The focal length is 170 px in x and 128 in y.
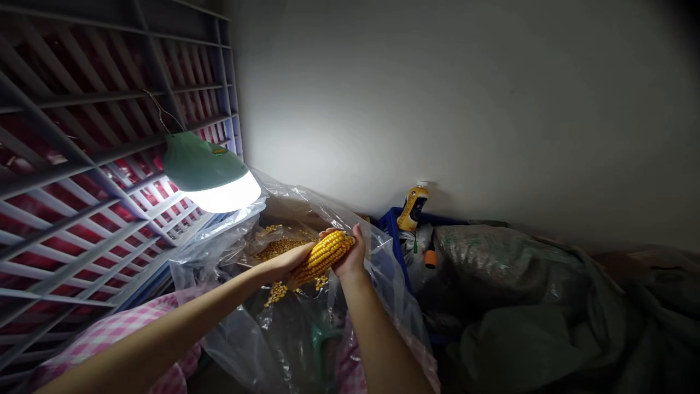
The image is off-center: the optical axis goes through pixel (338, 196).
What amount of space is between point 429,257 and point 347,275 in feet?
1.113

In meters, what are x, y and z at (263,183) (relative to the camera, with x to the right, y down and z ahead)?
(-0.259, -0.060, 0.593)

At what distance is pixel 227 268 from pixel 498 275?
67.3 cm

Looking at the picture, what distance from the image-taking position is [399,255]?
18.68 inches

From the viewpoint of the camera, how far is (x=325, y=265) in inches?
11.17

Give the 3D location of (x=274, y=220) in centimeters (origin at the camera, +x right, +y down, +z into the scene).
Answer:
(-27.1, 13.5, 72.7)

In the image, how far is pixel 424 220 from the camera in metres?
0.690

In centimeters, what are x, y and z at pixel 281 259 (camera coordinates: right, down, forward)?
(-9.0, 13.3, 27.4)

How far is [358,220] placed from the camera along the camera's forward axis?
1.670ft

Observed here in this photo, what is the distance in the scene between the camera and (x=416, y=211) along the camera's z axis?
22.01 inches

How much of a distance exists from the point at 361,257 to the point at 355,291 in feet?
0.206

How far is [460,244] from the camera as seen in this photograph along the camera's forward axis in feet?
1.721

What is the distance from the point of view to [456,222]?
0.687 meters

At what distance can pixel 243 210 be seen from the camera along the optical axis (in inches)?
14.12

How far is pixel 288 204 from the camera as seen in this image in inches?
24.59
